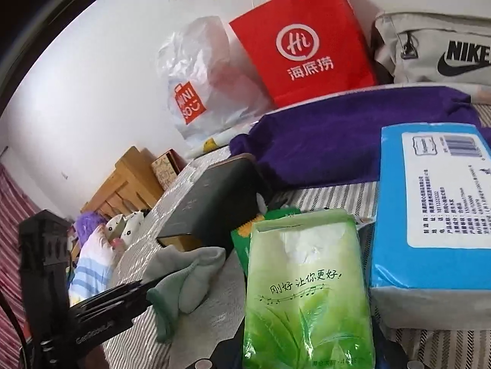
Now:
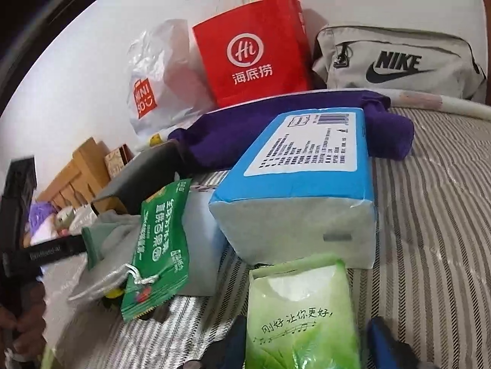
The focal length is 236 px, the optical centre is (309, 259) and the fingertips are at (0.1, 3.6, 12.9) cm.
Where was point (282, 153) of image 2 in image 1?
[441, 208]
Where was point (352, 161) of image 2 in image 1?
out of view
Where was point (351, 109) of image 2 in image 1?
[467, 129]
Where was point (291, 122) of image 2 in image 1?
[417, 148]
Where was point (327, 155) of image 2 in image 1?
out of view
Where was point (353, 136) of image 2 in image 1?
out of view
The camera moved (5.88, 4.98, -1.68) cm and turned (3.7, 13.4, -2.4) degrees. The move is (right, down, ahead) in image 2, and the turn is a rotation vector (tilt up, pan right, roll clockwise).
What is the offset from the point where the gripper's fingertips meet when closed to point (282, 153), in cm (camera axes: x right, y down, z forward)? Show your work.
In image 1: (441, 208)
Lens distortion: too large to triangulate
Estimated depth ≈ 13.6 cm
Right of the camera ≈ -1.7 cm
Down from the camera ≈ -6.7 cm
From the fingertips = (right, down, depth) − fingertips = (-1.7, -6.7, 13.6) − (0.1, 3.6, 12.9) = (-1.8, -10.3, 0.7) cm
If I closed now, would that point be between the fingertips? no
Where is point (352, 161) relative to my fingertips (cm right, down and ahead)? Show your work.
In image 1: out of view, so can't triangulate
Estimated depth ≈ 11.9 cm
Right of the camera ≈ 2.3 cm
Down from the camera ≈ -5.3 cm
From the fingertips = (right, down, depth) − fingertips = (2.3, -5.3, 11.9) − (0.1, 3.6, 12.9) = (2.2, -8.9, -1.0) cm
If I closed now, would that point be between the fingertips? no
